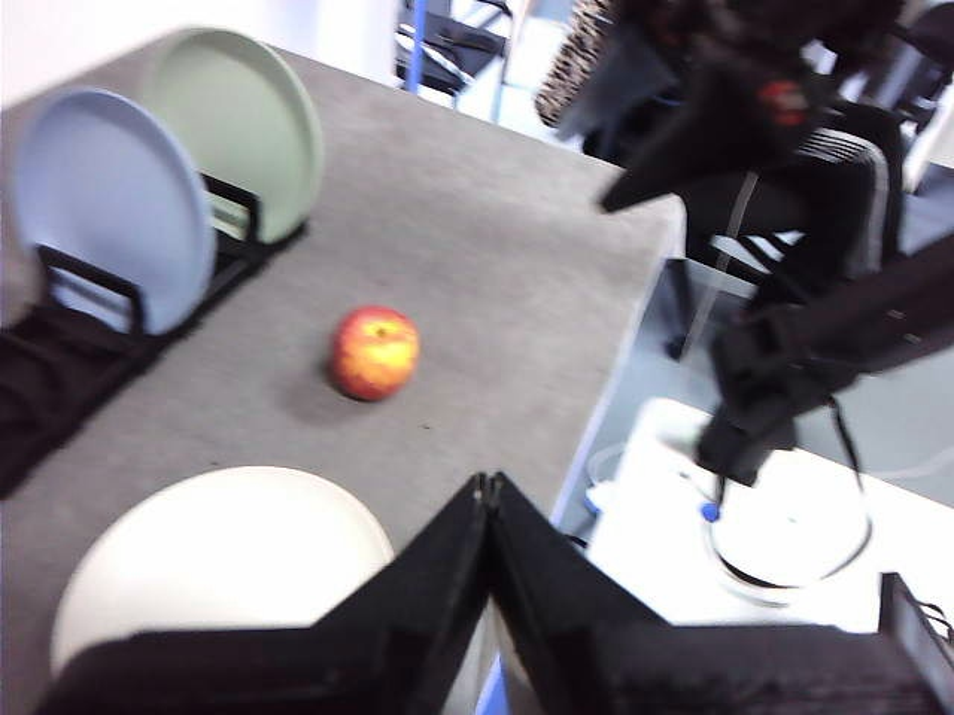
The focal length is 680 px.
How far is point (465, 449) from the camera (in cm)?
56.7
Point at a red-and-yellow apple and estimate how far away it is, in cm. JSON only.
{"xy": [374, 353], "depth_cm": 54.5}
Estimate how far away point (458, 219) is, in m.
0.785
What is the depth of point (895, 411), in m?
1.802
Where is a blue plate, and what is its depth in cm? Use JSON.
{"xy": [105, 209], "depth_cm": 56.7}
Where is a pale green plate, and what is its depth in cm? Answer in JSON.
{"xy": [240, 112], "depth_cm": 65.2}
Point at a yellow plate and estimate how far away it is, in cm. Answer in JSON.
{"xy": [216, 559], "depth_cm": 47.3}
